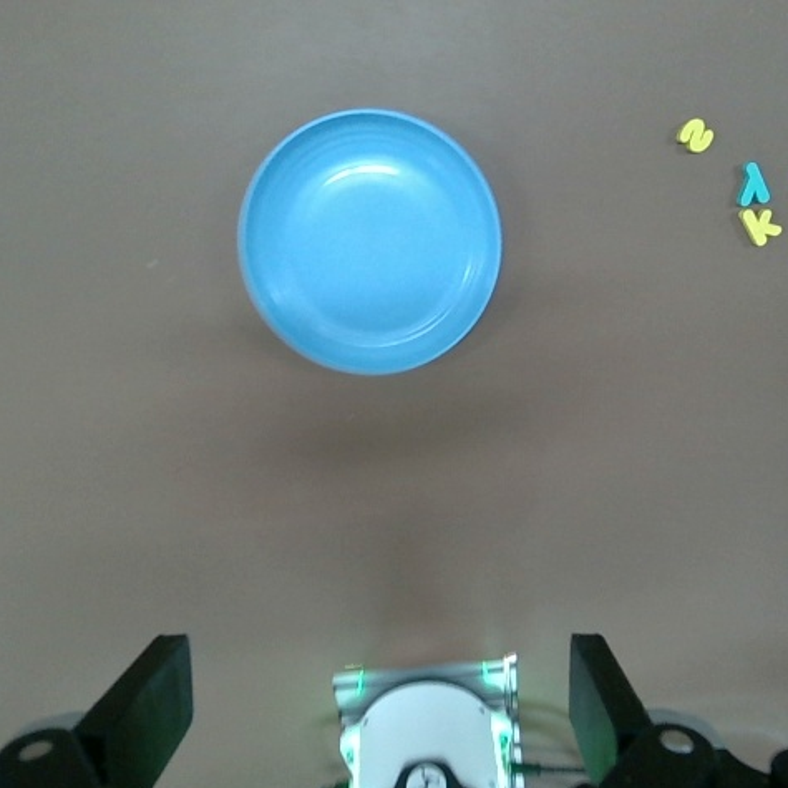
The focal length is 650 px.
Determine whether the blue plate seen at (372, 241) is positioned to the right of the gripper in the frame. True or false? false
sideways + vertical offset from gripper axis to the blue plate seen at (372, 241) left: 3.0 cm, up: 16.0 cm
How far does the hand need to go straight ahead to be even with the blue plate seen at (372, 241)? 35.0 cm
